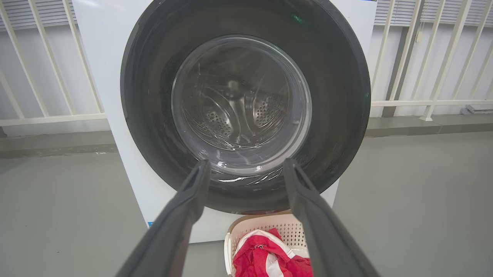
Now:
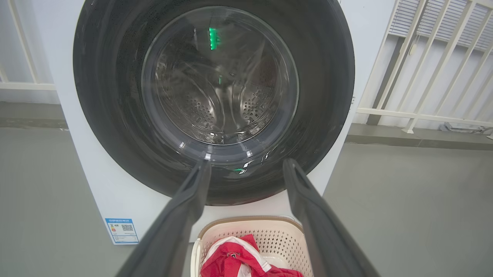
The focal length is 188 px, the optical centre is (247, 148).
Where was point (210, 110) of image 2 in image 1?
[227, 121]
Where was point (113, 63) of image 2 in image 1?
[150, 93]
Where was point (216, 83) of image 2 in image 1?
[229, 96]
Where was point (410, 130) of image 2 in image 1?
[429, 118]
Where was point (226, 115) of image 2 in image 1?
[241, 124]
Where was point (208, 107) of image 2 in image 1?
[225, 118]
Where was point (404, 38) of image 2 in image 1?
[408, 27]
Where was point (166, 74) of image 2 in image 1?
[188, 94]
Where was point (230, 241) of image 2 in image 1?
[256, 233]
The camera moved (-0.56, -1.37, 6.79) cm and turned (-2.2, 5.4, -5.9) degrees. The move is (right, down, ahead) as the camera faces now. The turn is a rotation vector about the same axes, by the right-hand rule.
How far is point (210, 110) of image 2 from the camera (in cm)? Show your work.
Match in image 1: (227, 121)
Lens distortion: small
Without the rotation = (227, 121) rotated by (2.2, -5.4, 5.9) degrees = (212, 110)
Disparity in x = 212 - 210 = 2 px, too small to triangulate
Estimated depth ≈ 43.3 cm
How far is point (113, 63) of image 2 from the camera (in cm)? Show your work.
Match in image 1: (150, 93)
Lens distortion: too large to triangulate
Estimated depth ≈ 30.3 cm
